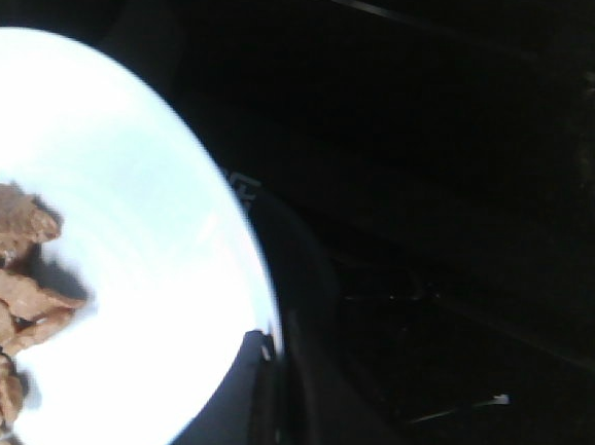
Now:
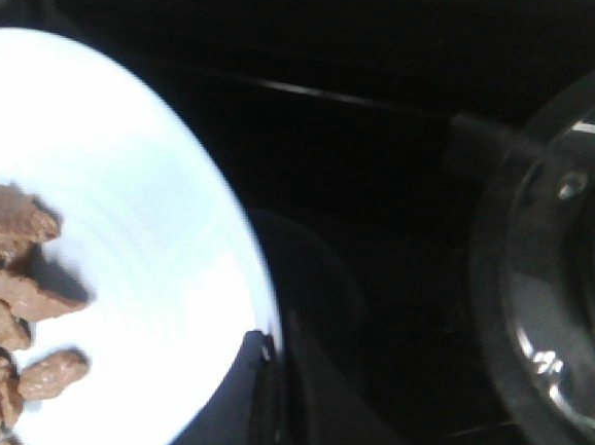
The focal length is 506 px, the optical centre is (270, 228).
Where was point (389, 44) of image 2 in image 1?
out of view
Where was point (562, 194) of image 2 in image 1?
out of view
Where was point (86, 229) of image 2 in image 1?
moved
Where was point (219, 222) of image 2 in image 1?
moved
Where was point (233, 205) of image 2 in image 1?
moved
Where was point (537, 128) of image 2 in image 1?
out of view
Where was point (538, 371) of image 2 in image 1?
out of view
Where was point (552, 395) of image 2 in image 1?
out of view
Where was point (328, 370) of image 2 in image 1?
on the gripper
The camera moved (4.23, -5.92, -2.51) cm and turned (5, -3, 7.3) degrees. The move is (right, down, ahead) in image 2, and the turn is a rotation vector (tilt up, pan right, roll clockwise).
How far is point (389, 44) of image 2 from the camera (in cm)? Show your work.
Same point in image 1: out of view, so can't triangulate
Depth: about 23.5 cm
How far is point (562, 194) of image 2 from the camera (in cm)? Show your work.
Same point in image 1: out of view, so can't triangulate
Depth: about 19.6 cm
